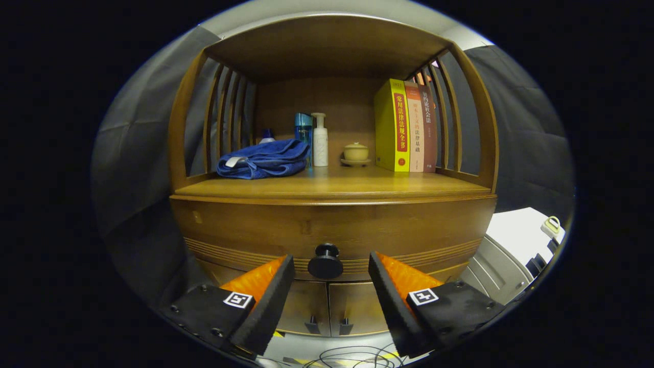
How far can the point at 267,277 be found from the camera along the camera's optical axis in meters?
0.102

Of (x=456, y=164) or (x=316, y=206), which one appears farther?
(x=456, y=164)

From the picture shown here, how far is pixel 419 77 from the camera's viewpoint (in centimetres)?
37.1

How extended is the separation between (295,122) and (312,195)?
1.246 ft

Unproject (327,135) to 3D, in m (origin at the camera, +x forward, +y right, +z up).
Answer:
(0.519, -0.014, 0.208)

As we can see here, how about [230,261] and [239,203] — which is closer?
[239,203]

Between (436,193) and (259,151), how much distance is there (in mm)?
339

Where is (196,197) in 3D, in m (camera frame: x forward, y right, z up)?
(0.214, -0.227, -0.012)

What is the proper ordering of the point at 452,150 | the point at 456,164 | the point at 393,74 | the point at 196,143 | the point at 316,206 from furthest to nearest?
1. the point at 196,143
2. the point at 393,74
3. the point at 452,150
4. the point at 456,164
5. the point at 316,206

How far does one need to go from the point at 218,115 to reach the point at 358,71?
0.483m

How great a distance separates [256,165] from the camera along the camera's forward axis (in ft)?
0.984

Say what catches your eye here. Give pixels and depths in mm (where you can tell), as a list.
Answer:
- small lidded cup (356, 152): 478 mm
- drawer knob (325, 261)
- worktop (332, 188): 225 mm
- folded towel (264, 159): 308 mm

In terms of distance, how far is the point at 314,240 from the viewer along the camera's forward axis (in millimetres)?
210

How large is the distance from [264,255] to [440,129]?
1.714ft

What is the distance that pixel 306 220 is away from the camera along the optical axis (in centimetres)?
20.2

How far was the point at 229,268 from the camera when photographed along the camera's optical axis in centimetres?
23.2

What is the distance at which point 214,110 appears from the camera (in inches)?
12.45

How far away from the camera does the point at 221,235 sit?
217mm
